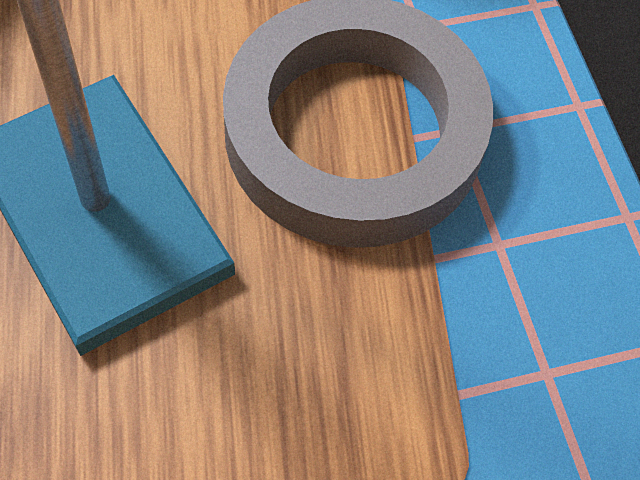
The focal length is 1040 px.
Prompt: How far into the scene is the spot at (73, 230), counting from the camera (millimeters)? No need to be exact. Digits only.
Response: 414

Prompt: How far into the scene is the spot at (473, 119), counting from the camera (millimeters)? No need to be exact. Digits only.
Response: 437

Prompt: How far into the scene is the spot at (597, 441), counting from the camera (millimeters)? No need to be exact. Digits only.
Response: 402

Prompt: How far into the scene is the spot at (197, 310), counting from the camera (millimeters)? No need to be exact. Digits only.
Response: 418

